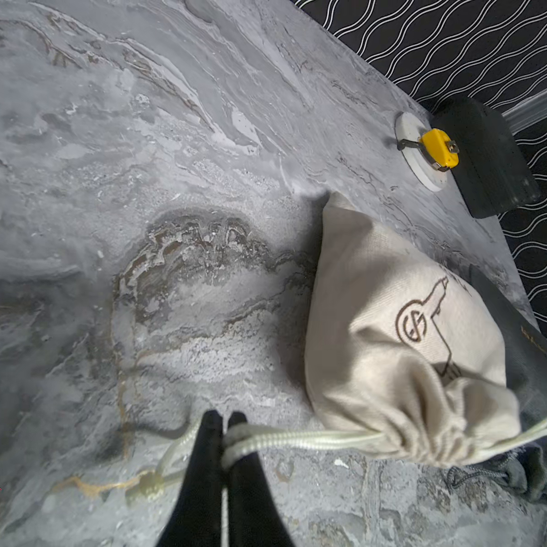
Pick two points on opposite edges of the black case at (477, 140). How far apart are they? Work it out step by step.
True size ≈ 19.4 cm
Edge pixels: (458, 98), (508, 209)
Size in the image = √((508 - 458)² + (209 - 98)²) = 122 px
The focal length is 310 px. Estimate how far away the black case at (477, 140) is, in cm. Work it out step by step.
Depth = focal length · true size / size in the image = 310 · 19.4 / 122 = 49.3 cm
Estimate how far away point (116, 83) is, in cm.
19.8
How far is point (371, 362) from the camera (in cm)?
17.2
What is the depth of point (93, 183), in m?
0.169
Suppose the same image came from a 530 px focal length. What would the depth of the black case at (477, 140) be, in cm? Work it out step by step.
Depth = focal length · true size / size in the image = 530 · 19.4 / 122 = 84.3 cm
